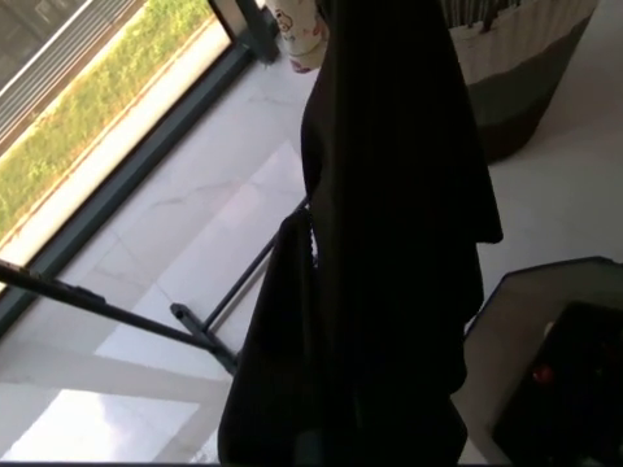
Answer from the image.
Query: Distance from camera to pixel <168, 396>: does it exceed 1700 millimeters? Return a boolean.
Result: false
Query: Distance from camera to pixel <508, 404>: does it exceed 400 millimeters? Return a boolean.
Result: true
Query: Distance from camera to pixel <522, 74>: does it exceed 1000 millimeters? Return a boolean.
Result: false
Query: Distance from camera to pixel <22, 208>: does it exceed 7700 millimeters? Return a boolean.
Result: false
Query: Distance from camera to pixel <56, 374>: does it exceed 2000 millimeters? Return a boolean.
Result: false
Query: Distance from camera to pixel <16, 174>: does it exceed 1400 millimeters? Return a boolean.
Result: true
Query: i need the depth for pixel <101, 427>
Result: 938 millimeters
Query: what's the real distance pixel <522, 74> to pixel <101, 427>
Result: 1137 millimeters
